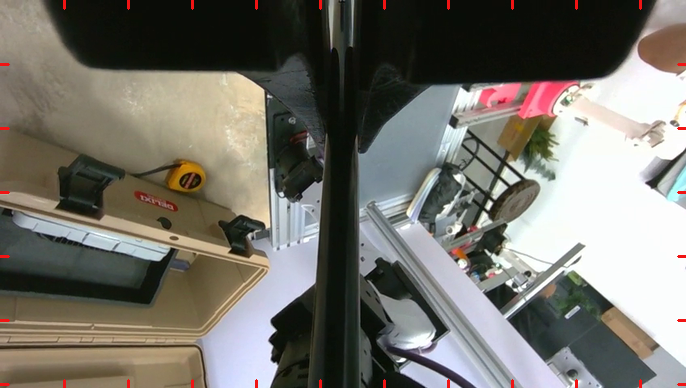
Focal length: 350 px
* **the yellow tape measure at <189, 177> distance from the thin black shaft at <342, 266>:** 63.1cm
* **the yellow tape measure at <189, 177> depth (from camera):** 65.2cm
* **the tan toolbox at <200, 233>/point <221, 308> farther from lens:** point <221, 308>
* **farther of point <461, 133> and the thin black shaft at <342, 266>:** point <461, 133>
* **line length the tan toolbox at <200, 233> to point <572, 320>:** 112.8cm
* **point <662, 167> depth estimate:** 219.4cm
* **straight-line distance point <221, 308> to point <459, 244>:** 124.2cm
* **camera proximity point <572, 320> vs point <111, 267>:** point <111, 267>
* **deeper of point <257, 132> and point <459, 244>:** point <459, 244>
